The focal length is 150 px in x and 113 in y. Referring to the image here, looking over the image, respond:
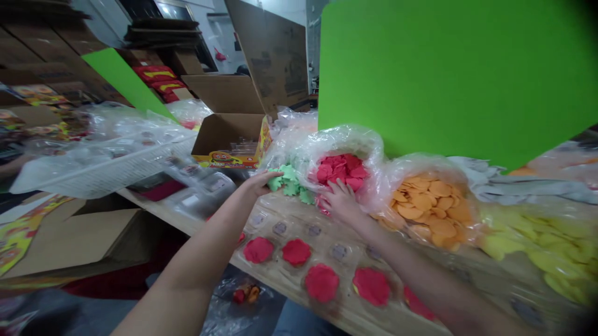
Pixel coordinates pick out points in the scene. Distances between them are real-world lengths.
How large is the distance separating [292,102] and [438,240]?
48.17 inches

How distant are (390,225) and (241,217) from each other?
1.337 ft

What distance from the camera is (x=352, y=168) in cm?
55.0

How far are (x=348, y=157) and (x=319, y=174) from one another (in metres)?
0.149

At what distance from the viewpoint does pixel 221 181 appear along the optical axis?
0.501m

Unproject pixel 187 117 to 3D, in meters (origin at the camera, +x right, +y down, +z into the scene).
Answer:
(-0.922, -0.525, 1.178)

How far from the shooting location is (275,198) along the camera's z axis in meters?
0.496

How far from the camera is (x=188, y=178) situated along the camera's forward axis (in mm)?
491

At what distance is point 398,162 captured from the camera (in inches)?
15.98

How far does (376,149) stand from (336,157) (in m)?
0.158

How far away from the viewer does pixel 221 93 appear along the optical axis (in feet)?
1.400

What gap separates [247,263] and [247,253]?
0.027 metres

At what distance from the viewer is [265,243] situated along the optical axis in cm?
37.8

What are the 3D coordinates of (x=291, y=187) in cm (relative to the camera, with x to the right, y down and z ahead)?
(-4.0, 10.2, 54.3)

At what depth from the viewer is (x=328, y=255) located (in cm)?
36.8

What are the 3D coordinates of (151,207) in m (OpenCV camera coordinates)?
(-0.554, 0.197, 0.539)

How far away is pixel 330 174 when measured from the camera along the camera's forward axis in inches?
19.90

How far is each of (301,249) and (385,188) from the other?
31.2 cm
